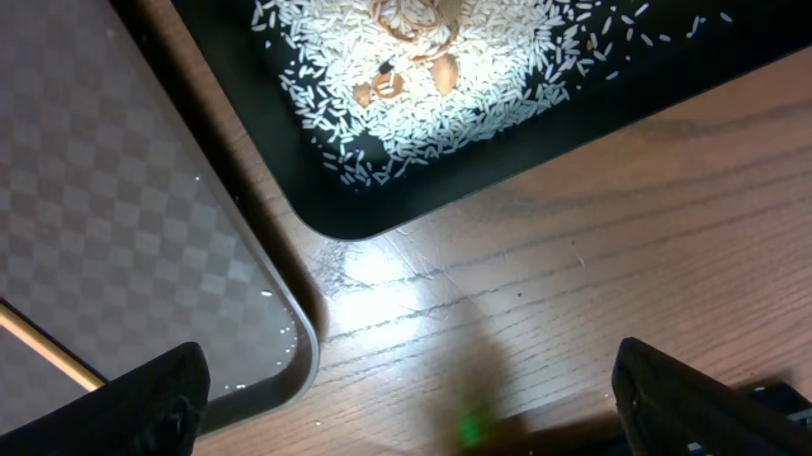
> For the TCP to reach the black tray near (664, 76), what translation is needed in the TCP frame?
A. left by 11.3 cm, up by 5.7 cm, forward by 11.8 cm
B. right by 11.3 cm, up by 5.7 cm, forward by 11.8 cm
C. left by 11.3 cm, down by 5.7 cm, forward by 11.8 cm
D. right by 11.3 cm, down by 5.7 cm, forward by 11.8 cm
B. right by 11.3 cm, up by 5.7 cm, forward by 11.8 cm
